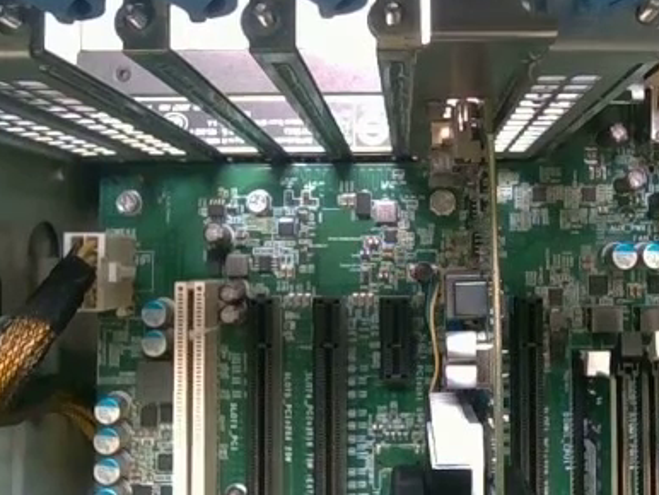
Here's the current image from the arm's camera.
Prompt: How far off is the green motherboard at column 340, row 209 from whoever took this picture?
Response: approx. 21.7 centimeters

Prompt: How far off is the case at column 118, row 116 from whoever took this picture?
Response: approx. 16.0 centimeters

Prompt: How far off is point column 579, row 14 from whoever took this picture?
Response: approx. 10.1 centimeters

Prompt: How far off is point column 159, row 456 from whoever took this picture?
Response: approx. 21.9 centimeters

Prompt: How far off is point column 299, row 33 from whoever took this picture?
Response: approx. 10.9 centimeters

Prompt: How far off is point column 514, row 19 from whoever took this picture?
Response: approx. 10.2 centimeters

